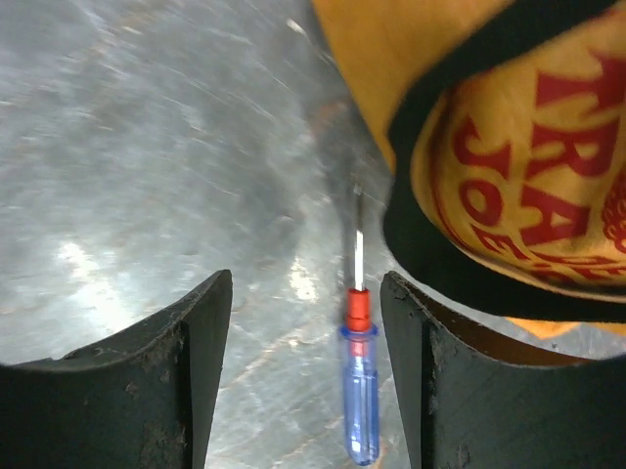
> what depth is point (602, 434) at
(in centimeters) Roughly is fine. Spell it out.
four centimetres
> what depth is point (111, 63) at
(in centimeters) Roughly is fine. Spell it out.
nineteen centimetres
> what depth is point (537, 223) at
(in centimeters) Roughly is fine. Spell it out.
thirteen centimetres
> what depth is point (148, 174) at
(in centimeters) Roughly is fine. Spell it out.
twenty-one centimetres
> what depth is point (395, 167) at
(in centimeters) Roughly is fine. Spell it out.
seventeen centimetres
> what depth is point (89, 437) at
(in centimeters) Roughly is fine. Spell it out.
six centimetres
